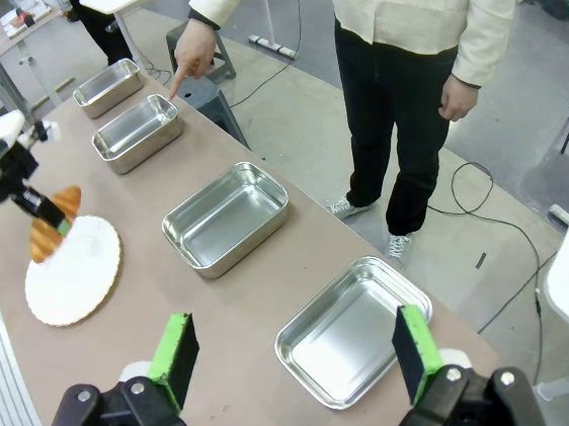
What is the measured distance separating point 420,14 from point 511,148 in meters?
1.434

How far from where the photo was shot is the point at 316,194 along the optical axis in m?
1.752

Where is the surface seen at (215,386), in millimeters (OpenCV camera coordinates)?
(-94, 236, 455)

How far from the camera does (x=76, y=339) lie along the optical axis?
0.515m

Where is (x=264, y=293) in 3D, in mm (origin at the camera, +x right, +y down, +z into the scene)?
(-29, 118, 526)

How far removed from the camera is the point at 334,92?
2.162 m

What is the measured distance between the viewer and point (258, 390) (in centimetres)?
44.6

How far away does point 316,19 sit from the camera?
8.829 ft

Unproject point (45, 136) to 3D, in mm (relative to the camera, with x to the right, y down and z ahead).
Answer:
(-357, -116, 457)

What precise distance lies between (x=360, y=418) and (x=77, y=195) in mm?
538

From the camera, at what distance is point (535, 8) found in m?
2.582

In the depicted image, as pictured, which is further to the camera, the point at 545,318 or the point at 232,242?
the point at 545,318

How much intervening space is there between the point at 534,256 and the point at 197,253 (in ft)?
4.827

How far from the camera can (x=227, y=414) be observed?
431 mm

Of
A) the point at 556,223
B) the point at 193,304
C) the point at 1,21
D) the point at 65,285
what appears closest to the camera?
the point at 193,304

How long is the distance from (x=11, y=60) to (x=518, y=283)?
17.391ft

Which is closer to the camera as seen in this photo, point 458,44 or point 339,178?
point 458,44

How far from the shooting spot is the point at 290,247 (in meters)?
0.563

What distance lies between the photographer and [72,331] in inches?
20.63

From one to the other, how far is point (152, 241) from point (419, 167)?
0.838 m

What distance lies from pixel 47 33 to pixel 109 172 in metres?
4.493

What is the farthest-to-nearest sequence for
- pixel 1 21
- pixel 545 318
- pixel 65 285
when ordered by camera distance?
pixel 1 21 → pixel 545 318 → pixel 65 285

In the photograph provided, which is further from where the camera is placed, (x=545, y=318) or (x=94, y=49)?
(x=94, y=49)
